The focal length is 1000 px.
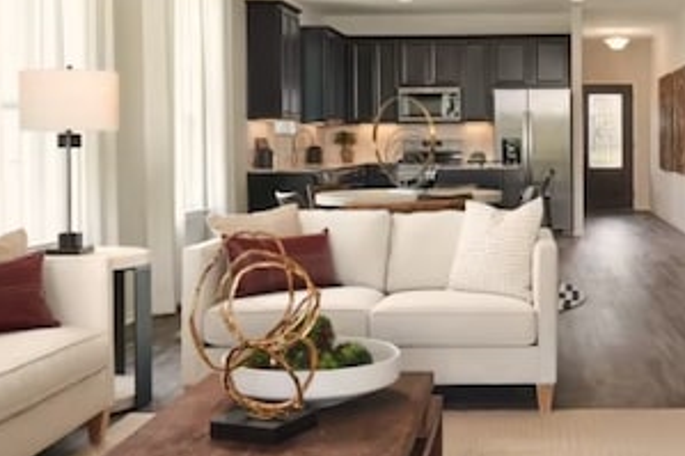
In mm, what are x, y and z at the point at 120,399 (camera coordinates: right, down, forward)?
(-941, 737, 4474)

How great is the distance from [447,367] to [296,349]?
5.47 ft

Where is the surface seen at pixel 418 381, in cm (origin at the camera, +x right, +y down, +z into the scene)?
(23, 47, 306)

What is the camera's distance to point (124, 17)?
6.77m

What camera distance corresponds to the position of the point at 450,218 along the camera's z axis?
4.91m

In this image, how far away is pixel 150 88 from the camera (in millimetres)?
6781

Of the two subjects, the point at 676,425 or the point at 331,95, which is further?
the point at 331,95

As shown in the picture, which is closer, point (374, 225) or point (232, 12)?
point (374, 225)

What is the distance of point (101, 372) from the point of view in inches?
154

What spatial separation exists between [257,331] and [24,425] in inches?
47.6

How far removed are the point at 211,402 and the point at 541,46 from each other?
9.99 meters

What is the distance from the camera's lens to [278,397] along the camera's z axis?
2.61m

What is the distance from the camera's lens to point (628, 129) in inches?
618

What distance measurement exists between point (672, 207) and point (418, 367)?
965cm

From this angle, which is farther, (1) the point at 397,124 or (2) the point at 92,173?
(1) the point at 397,124

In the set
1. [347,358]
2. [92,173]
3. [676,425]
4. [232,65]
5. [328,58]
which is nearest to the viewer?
[347,358]

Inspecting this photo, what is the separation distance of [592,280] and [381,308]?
162 inches

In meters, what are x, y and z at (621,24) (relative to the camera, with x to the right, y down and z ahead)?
(3.78, -2.76, 13.17)

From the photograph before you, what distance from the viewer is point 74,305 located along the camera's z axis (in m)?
3.99

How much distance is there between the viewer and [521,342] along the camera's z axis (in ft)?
13.8

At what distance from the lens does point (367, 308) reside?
4358mm

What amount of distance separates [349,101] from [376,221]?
7556mm

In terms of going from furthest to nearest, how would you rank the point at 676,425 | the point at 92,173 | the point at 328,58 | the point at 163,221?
the point at 328,58, the point at 163,221, the point at 92,173, the point at 676,425
